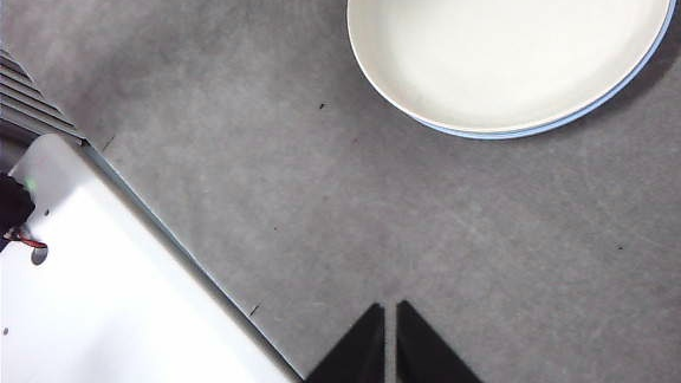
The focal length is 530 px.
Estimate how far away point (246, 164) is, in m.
0.41
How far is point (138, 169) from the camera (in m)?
0.45
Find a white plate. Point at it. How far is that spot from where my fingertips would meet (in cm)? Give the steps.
Where the fingertips would meet: pixel (392, 320), depth: about 12.3 cm
White plate: pixel (500, 23), depth: about 36.7 cm
Forward = object depth - fingertip depth = 36.7 - 12.3 = 24.4 cm
Right of the fingertips: about 7.7 cm
Down from the fingertips: about -14.6 cm
Total distance = sqrt(forward^2 + right^2 + down^2) = sqrt(24.4^2 + 7.7^2 + (-14.6)^2) = 29.5 cm
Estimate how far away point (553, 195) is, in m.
0.32
